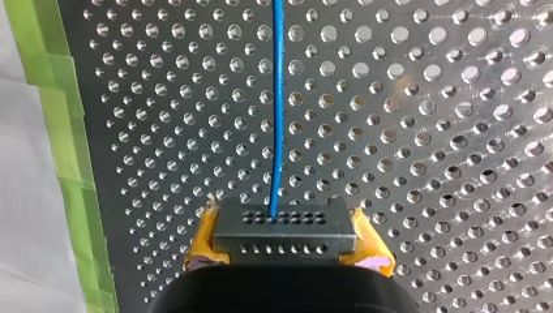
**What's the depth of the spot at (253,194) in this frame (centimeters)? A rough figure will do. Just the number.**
30

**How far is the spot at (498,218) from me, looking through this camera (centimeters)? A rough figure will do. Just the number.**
25

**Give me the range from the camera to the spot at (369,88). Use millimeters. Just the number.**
238

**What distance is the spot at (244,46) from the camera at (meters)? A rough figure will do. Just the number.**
0.25

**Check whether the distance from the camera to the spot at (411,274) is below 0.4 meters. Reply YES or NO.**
YES

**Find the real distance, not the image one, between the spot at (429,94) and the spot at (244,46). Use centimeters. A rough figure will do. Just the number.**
12

